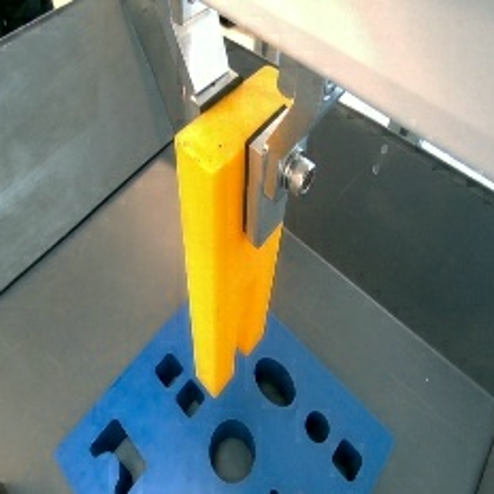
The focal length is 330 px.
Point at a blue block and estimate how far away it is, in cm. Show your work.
Location: (147, 452)
Edge pixels: (77, 425), (382, 425)
Size in the image = 382 − 77 = 305 px
Physical size ≈ 29.2 cm
Depth = focal length × physical size / size in the image = 330 × 29.2 / 305 = 31.6 cm
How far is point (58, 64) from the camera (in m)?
0.488
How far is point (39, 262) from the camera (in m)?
0.471
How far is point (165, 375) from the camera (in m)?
0.368
